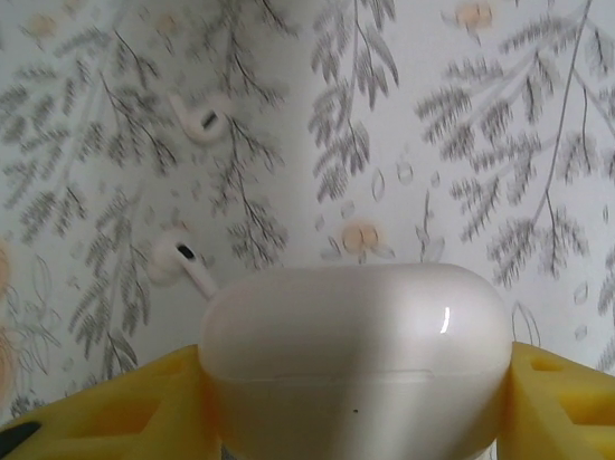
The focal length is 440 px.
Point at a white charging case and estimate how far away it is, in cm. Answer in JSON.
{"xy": [365, 369], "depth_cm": 7.4}
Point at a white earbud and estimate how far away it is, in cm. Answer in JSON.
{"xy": [173, 257], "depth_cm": 16.4}
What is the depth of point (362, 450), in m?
0.080
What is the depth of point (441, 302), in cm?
7.6
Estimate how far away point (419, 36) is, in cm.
17.4
